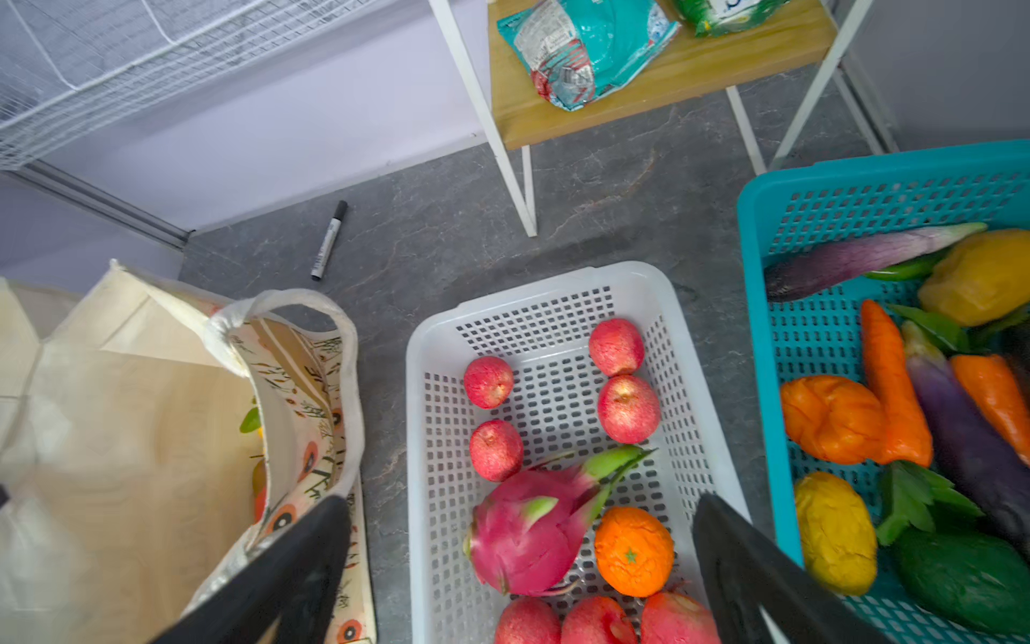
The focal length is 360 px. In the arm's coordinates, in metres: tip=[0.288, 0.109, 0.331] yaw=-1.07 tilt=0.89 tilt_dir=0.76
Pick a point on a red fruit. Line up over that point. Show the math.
Red fruit: pixel (617, 343)
Where the gripper would land: (604, 479)
Offset right in the image: about 0.025 m
Offset up in the image: about 0.116 m
Image right, in the arm's axes = (cos(yaw), sin(yaw)) = (cos(-1.07), sin(-1.07)) = (0.480, -0.877)
Image up, in the arm's axes = (-sin(yaw), cos(yaw)) = (0.877, 0.480)
Move = offset right * image right + offset up * image up = 0.025 * (0.480, -0.877) + 0.116 * (0.877, 0.480) = (0.114, 0.034) m
Target = tip + move = (0.288, 0.109) + (0.114, 0.034) = (0.402, 0.143) m
Length of the move = sqrt(0.114^2 + 0.034^2) = 0.119 m
Lined up before the move (within 0.02 m)? 0.119 >= 0.02, so no
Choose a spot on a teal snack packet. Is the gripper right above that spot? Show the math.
Teal snack packet: pixel (585, 45)
Where the gripper would land: (604, 479)
Offset right in the image: about 0.026 m, after correcting for the viewing angle (in raw pixels, the point is left of the landing spot)
Offset up in the image: about 0.330 m
Image right, in the arm's axes = (cos(yaw), sin(yaw)) = (cos(-1.07), sin(-1.07)) = (0.480, -0.877)
Image up, in the arm's axes = (-sin(yaw), cos(yaw)) = (0.877, 0.480)
Move = offset right * image right + offset up * image up = 0.026 * (0.480, -0.877) + 0.330 * (0.877, 0.480) = (0.302, 0.136) m
Target = tip + move = (0.288, 0.109) + (0.302, 0.136) = (0.590, 0.245) m
Length of the move = sqrt(0.302^2 + 0.136^2) = 0.331 m
Lined up (within 0.02 m)? 0.331 >= 0.02, so no
